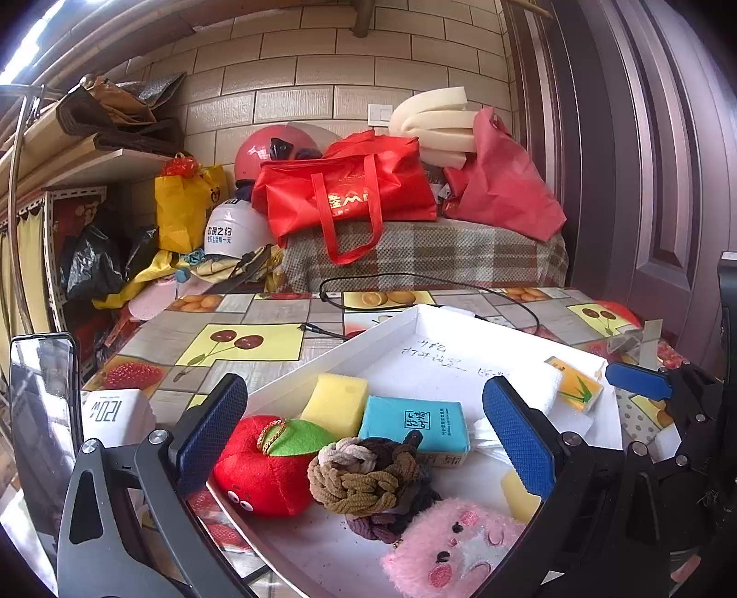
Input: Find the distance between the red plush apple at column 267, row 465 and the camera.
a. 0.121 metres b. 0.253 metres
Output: a. 0.121 metres
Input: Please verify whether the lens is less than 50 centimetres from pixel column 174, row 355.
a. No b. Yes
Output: b. Yes
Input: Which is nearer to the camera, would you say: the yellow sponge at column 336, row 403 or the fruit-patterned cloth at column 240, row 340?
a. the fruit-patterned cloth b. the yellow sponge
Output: b. the yellow sponge
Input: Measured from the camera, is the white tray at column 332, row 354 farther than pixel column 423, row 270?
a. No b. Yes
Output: a. No
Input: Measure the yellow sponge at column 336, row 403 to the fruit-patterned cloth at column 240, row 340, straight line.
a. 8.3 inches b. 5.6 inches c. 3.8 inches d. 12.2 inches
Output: a. 8.3 inches
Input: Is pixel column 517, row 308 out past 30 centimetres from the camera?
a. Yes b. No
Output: a. Yes
